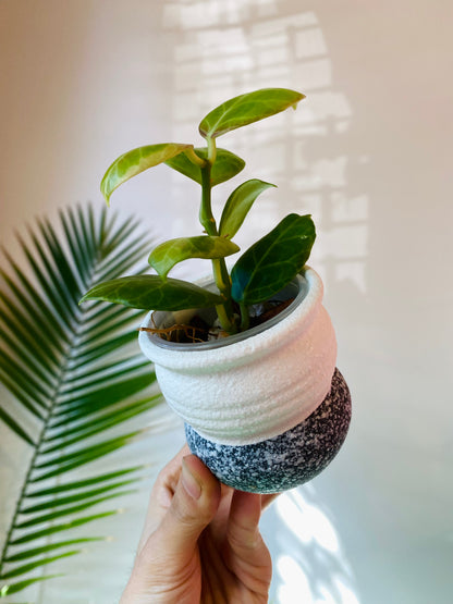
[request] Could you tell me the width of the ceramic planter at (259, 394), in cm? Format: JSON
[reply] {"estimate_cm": 9.5}
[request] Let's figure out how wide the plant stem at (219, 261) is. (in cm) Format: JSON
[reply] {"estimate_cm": 0.5}
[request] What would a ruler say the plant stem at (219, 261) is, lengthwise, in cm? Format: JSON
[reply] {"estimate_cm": 8.9}
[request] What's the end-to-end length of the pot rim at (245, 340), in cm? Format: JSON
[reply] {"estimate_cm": 7.5}
